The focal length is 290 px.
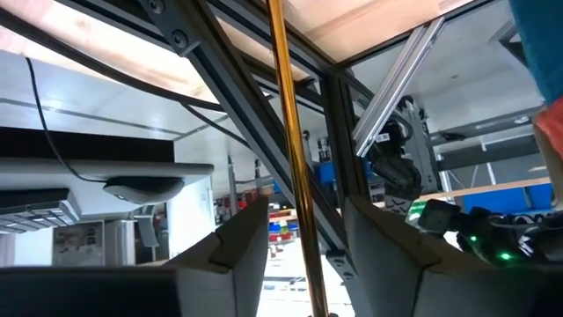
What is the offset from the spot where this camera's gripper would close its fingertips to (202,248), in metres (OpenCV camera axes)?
(-0.029, 0.001, -0.044)

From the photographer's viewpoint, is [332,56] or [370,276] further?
[332,56]

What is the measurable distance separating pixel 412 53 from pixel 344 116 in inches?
3.71

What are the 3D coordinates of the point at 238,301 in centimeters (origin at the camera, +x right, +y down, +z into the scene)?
(-1.0, 3.2, 6.4)

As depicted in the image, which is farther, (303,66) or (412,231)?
(303,66)

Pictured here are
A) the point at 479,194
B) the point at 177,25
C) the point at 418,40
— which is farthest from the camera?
the point at 479,194

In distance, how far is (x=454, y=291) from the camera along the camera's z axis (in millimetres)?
49

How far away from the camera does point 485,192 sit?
230.0 cm

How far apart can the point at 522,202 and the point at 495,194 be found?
0.572 ft

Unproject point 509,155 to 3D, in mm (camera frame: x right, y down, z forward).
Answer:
(2521, -65, 3138)

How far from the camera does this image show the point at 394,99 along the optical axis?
1.018 feet

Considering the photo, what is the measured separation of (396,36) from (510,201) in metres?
2.543

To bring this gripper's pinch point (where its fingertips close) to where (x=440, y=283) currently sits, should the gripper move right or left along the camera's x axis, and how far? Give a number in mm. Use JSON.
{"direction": "right", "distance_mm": 19}

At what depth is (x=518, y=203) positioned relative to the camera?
2147mm

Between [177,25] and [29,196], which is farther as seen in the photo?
[29,196]

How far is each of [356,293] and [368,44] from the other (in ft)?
0.783

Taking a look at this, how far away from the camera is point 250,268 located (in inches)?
2.87

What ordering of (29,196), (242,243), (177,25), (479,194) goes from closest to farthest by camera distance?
(242,243) → (177,25) → (29,196) → (479,194)

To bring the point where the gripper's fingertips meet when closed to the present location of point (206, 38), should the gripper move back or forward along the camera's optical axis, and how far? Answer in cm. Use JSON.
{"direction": "forward", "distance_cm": 5.0}

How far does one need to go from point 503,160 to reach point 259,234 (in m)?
3.943

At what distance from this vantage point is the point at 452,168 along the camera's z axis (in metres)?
3.451

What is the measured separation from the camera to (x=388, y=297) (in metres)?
0.073

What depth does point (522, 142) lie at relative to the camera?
310.3 cm

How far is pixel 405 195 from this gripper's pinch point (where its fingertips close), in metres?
0.432

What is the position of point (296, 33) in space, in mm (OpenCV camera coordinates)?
(12, -116, 259)

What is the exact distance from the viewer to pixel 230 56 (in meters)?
0.172

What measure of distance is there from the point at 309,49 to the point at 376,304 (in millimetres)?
250
